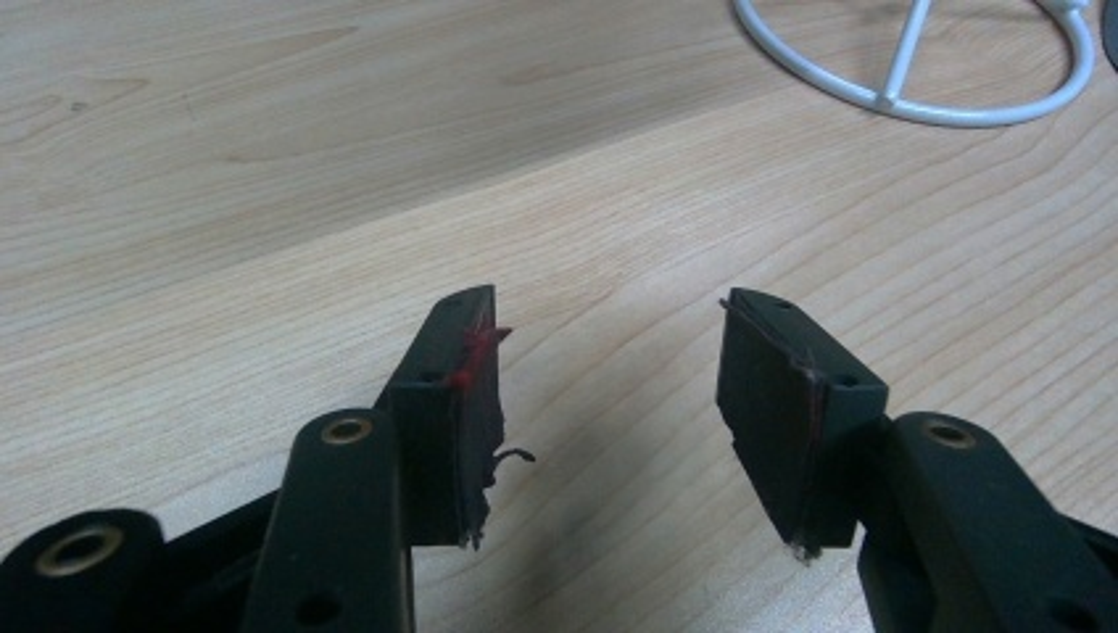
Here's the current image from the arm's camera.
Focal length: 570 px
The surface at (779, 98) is 0.0in above the table.
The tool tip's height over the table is 0.9in.
